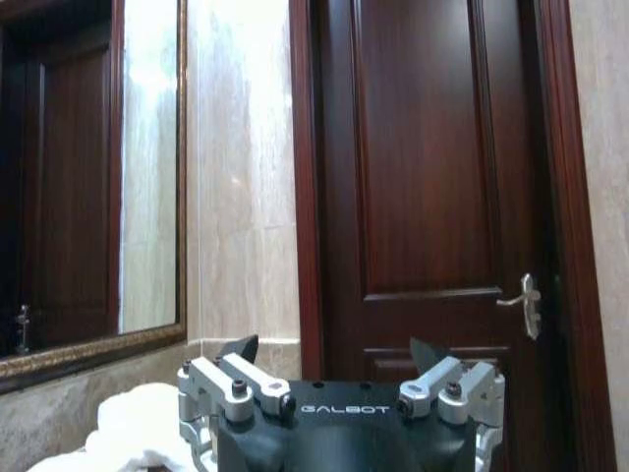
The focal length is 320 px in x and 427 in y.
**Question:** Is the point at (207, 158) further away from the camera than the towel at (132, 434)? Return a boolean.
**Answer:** true

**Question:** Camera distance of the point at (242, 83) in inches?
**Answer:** 46.5 inches

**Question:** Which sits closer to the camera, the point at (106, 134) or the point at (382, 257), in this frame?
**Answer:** the point at (382, 257)

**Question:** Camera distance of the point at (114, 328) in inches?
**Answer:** 47.2 inches

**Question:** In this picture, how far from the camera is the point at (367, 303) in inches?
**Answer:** 42.9 inches

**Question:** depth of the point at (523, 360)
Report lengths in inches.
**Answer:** 37.5 inches

